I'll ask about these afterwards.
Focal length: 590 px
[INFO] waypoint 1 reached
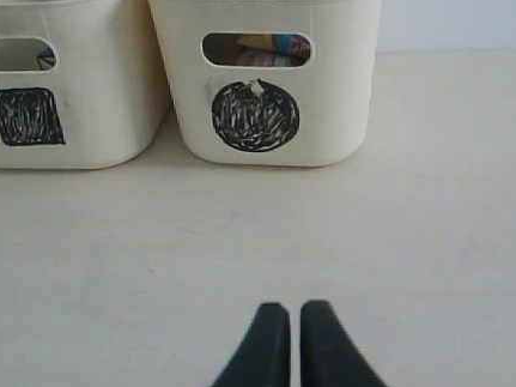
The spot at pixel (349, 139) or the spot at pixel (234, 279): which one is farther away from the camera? spot at pixel (349, 139)
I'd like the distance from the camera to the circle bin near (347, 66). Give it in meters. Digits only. 0.419
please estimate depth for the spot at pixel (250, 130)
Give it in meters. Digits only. 0.454
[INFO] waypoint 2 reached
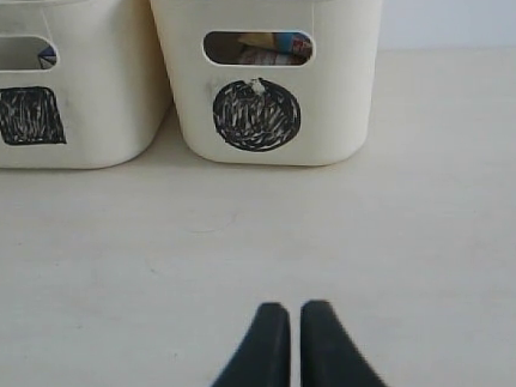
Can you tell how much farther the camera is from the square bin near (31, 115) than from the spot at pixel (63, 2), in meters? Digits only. 0.066
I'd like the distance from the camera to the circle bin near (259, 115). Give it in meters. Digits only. 0.444
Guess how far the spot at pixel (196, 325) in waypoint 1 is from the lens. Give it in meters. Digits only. 0.353
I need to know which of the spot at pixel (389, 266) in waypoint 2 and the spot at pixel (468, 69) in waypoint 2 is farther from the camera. spot at pixel (468, 69) in waypoint 2
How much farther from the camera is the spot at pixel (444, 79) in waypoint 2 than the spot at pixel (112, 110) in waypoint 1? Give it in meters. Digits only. 0.132
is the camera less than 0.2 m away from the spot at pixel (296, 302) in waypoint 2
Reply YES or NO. NO
